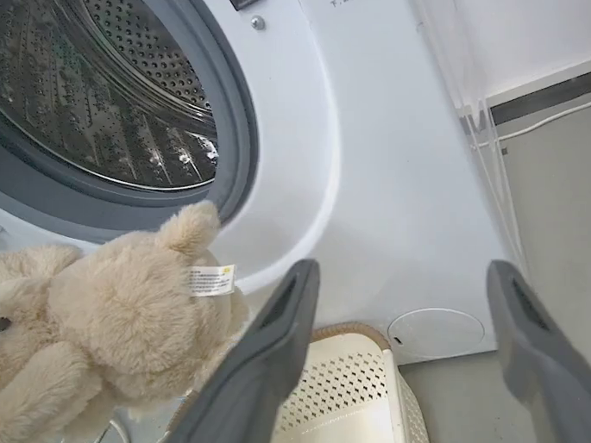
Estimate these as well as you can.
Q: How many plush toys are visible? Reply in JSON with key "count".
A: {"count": 1}
Q: Camera-to-plush toy at (98, 320) range (inches)? Roughly is fine.
A: 12
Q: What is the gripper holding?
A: Nothing
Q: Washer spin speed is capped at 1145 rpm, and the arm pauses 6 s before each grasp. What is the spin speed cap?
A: 1145 rpm
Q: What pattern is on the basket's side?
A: Rows of small holes
Q: What is the direct line distance between the basket at (358, 389) and the point at (213, 74) (inches)? Roughly is fine.
A: 16
